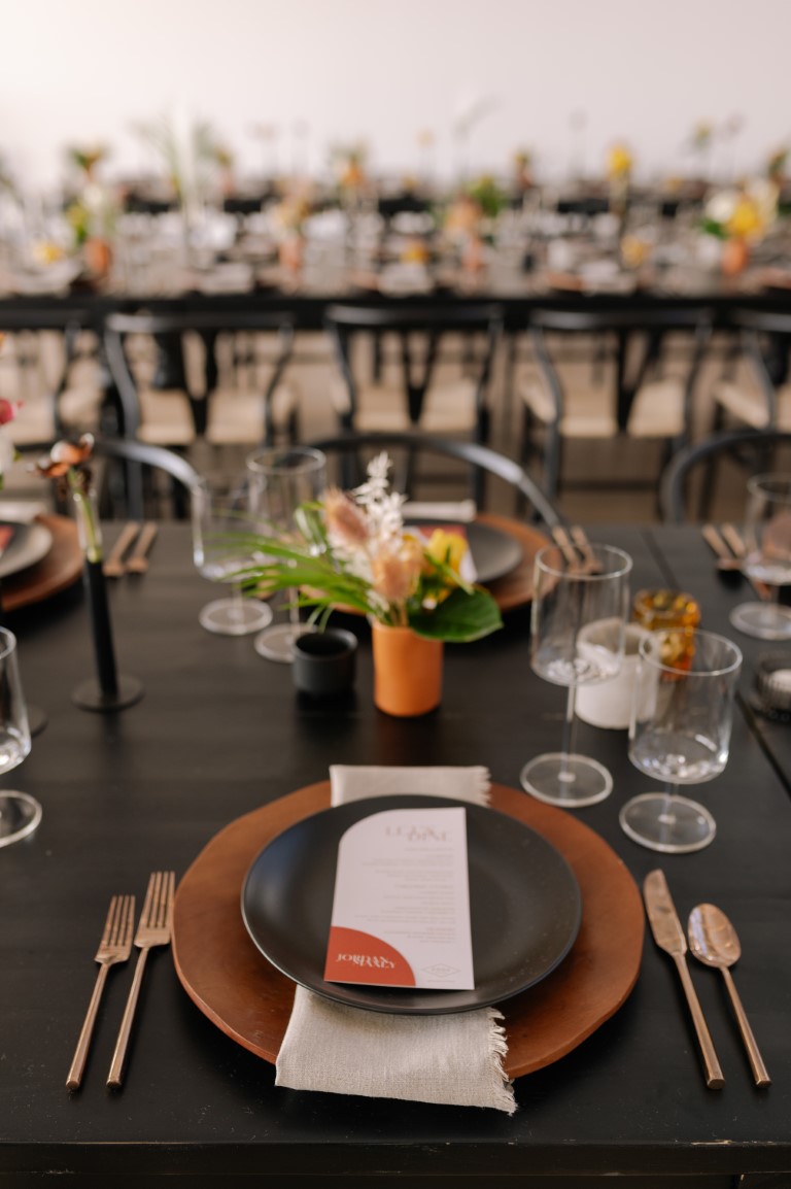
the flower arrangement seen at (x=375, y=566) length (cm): 23
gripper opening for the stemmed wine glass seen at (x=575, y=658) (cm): 7
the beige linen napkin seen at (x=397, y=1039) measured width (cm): 13
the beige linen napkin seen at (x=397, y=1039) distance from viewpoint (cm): 108
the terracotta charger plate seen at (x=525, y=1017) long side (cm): 33
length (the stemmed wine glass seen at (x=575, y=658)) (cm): 22
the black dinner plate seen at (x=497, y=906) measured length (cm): 25
